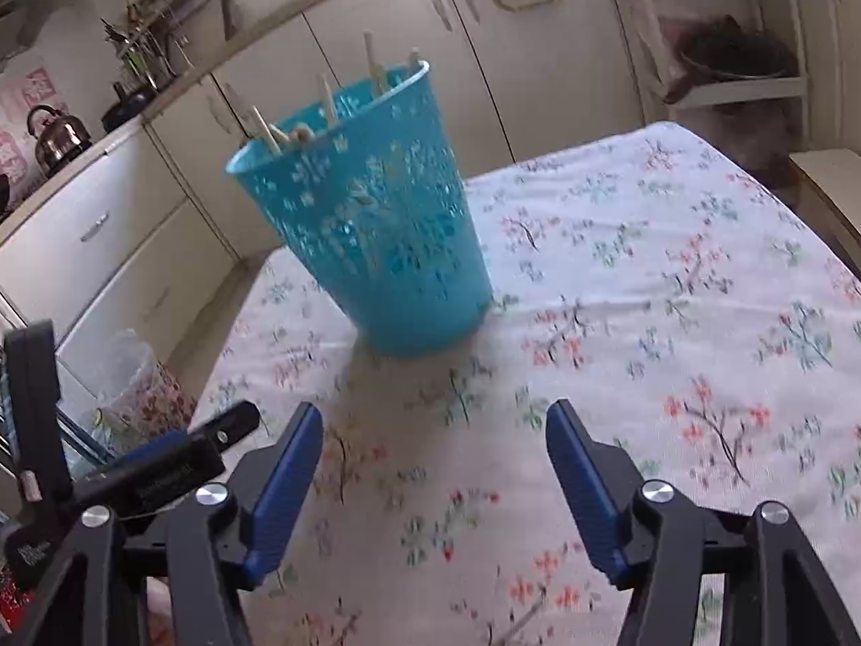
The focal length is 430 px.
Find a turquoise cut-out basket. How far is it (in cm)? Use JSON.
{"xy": [365, 214], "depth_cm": 20.1}
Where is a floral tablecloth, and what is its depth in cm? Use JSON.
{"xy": [676, 325], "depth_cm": 21.1}
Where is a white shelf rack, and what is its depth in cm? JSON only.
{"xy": [725, 14], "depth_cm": 62.2}
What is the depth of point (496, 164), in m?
1.110
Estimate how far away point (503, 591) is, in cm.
14.7
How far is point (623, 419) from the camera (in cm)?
18.8
